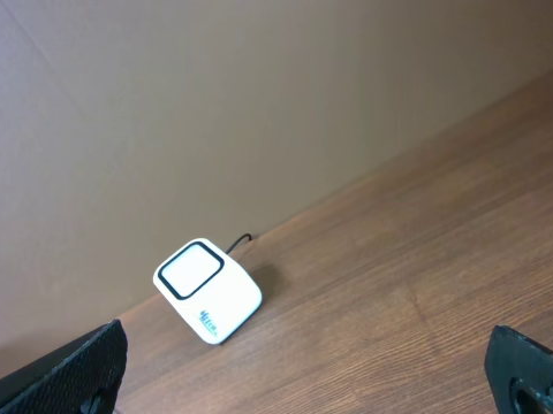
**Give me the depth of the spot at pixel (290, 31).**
Depth: 530 millimetres.

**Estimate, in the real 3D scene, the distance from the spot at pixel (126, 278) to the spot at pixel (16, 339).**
Close to 249 millimetres.

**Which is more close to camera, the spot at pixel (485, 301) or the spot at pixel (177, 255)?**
The spot at pixel (485, 301) is closest.

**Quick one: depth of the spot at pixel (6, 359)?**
Roughly 745 millimetres.

